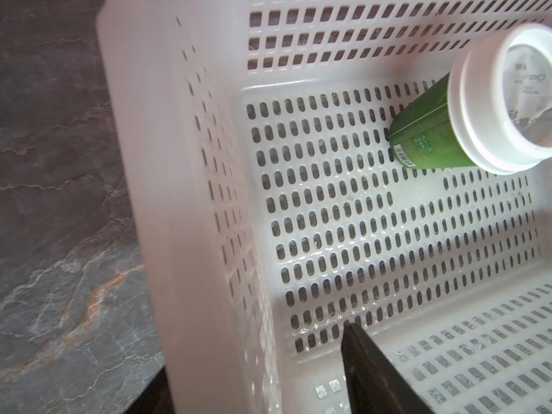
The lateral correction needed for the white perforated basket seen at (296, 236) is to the right.
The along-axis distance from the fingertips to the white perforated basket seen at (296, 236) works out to three inches.
